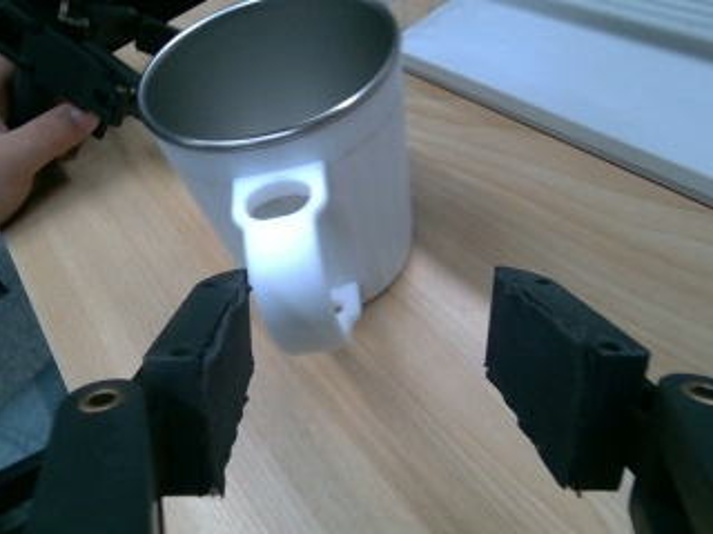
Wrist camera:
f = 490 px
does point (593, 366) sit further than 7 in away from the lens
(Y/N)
N
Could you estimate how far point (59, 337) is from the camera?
8.9 in
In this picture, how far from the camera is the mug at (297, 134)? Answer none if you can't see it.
5.3 in
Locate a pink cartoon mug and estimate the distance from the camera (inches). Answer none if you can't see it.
none
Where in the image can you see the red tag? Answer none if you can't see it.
none
